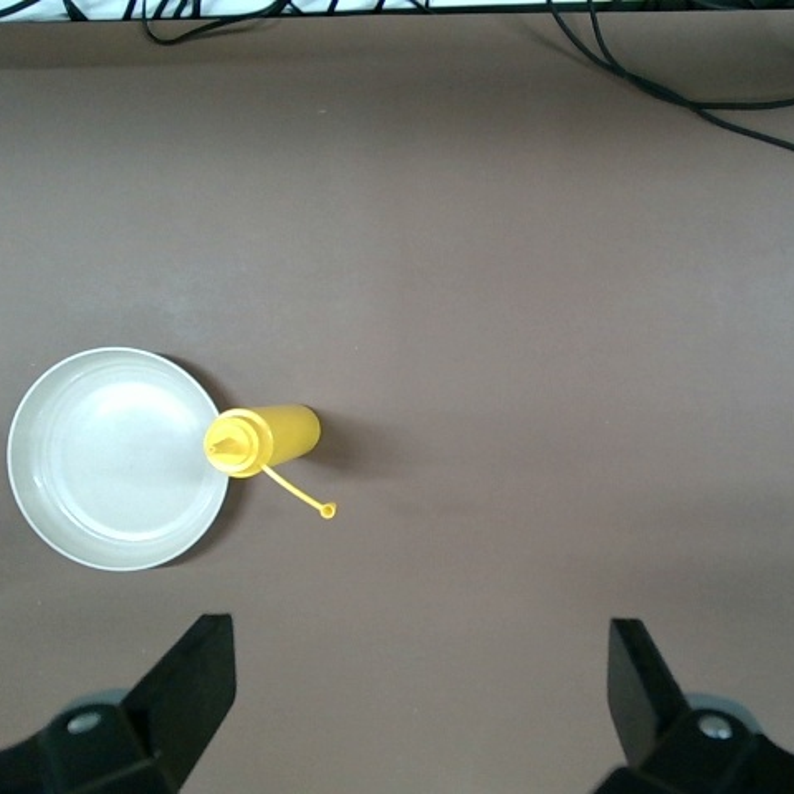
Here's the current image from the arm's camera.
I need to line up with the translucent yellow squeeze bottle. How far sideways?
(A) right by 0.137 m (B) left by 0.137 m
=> (B)
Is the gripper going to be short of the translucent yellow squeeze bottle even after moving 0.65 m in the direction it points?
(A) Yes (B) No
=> (B)
